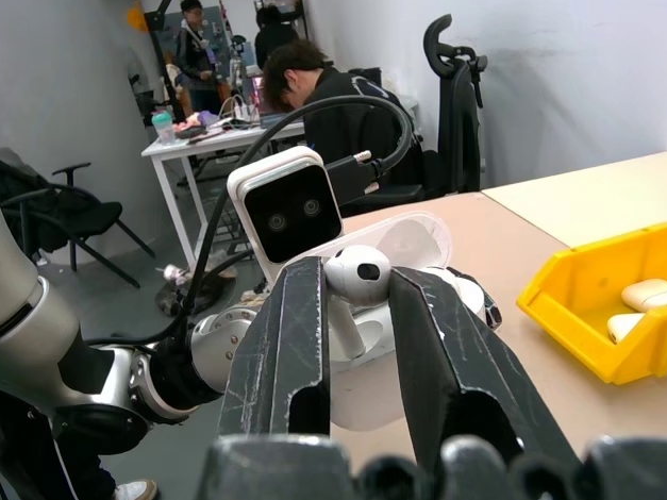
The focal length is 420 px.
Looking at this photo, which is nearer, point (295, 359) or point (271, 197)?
point (295, 359)

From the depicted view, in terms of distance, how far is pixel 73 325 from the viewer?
0.946ft

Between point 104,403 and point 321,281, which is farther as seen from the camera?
point 104,403

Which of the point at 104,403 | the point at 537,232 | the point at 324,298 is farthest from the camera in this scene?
the point at 537,232

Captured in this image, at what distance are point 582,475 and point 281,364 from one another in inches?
1.55

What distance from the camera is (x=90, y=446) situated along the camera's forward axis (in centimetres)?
28.9

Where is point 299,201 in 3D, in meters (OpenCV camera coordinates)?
(-0.016, -0.022, 0.193)

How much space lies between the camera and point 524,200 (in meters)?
0.72

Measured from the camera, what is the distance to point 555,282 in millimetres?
399

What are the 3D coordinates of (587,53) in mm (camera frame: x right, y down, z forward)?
(586, -453, 970)

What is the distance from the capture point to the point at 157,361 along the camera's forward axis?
0.29m

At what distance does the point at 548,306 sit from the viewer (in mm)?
383

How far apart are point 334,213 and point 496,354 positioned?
0.467 feet

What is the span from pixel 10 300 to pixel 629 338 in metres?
0.41

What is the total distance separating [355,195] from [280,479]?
0.18 meters

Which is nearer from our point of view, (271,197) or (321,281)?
(321,281)

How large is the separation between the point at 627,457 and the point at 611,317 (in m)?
0.40

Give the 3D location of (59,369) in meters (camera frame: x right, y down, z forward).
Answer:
(-0.184, 0.080, 0.275)

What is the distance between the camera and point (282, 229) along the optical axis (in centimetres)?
19.4

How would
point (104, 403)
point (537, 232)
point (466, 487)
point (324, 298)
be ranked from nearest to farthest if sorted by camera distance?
point (466, 487), point (324, 298), point (104, 403), point (537, 232)

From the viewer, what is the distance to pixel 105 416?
281 millimetres

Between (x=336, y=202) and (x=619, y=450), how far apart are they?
178 millimetres

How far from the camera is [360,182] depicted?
0.21 meters
